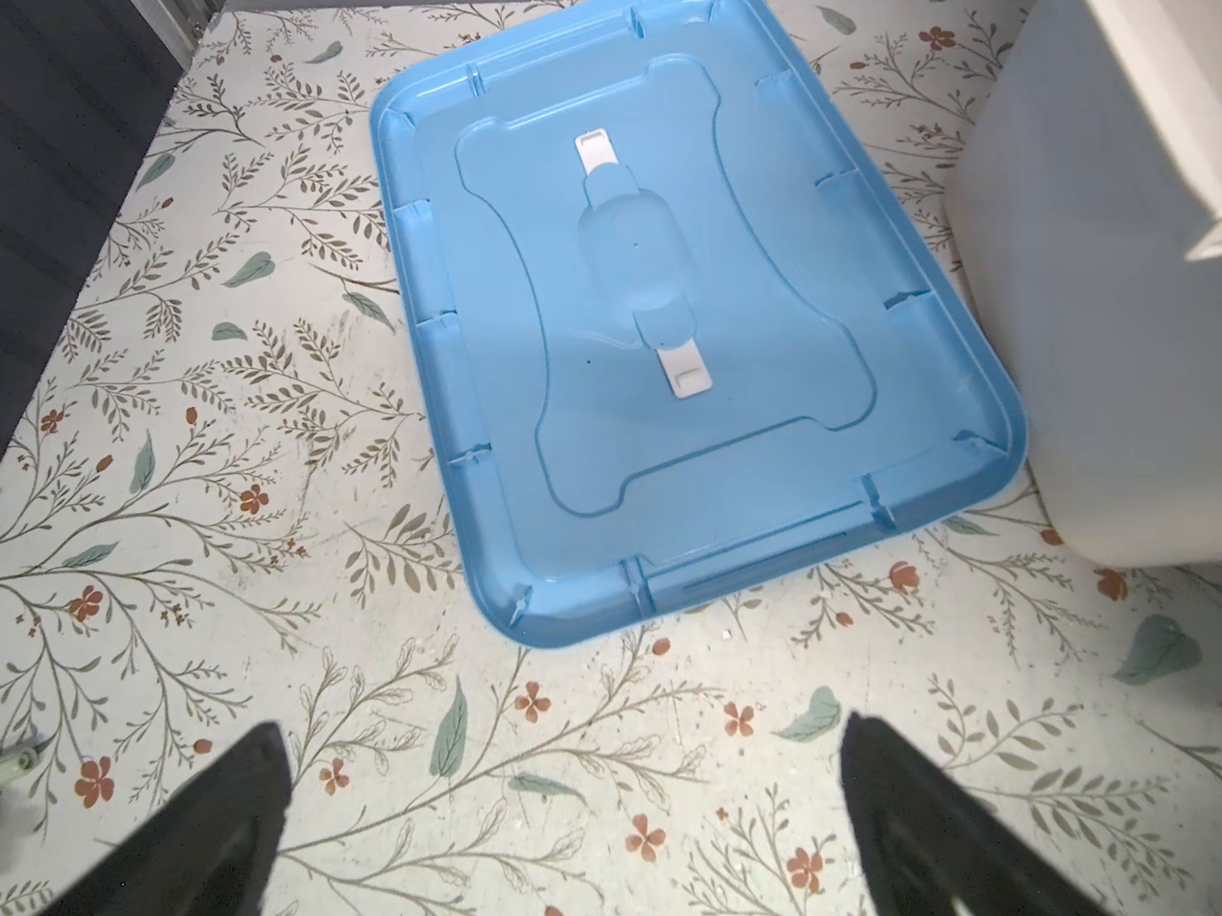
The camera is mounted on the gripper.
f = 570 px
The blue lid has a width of 25.2 centimetres.
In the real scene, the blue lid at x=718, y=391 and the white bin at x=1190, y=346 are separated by 15.0 centimetres, point to point.
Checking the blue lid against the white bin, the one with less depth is the white bin.
